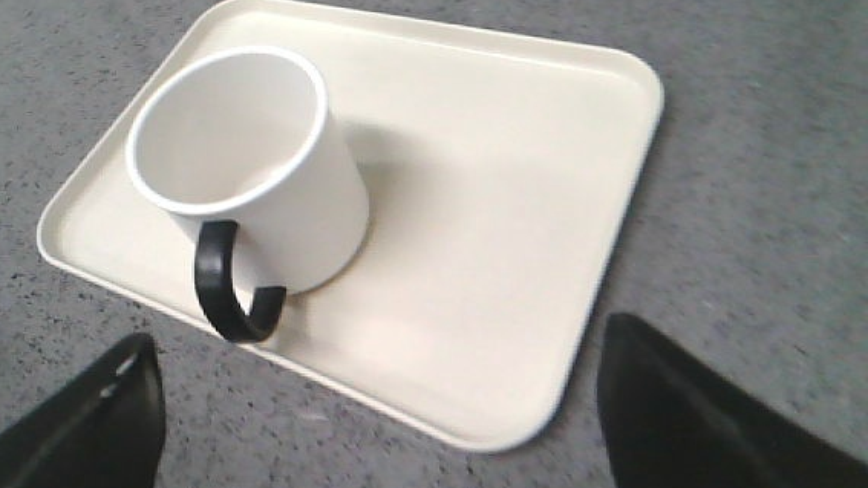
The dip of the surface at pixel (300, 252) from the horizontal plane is 83°.
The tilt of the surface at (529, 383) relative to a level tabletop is 15°.
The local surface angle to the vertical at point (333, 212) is 6°.
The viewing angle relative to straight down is 35°.
